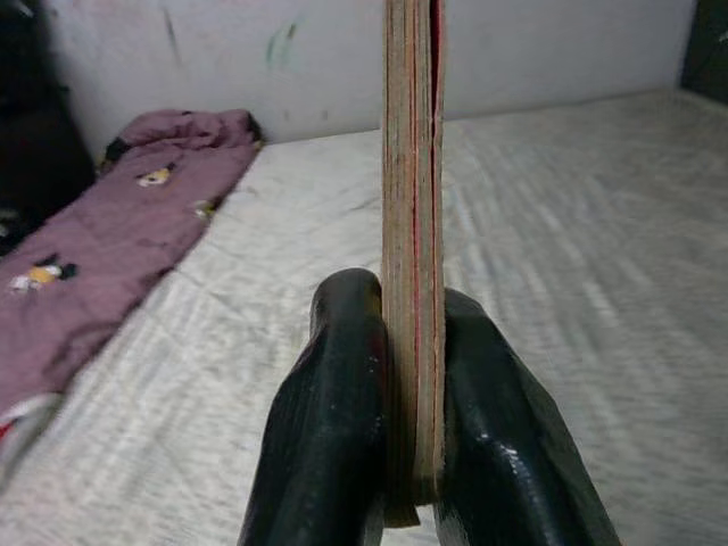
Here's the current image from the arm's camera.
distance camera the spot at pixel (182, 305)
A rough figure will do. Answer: 31 inches
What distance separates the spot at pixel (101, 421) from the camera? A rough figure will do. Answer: 23 inches
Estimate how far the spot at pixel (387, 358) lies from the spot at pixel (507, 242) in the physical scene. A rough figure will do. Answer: 30 inches
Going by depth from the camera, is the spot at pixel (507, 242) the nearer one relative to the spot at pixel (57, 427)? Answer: no
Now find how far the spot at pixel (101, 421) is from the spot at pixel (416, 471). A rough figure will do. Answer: 26 inches
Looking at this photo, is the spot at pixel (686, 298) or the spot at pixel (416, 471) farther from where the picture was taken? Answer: the spot at pixel (686, 298)
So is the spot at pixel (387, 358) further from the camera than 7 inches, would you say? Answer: no
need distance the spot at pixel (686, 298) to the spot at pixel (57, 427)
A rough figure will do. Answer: 34 inches
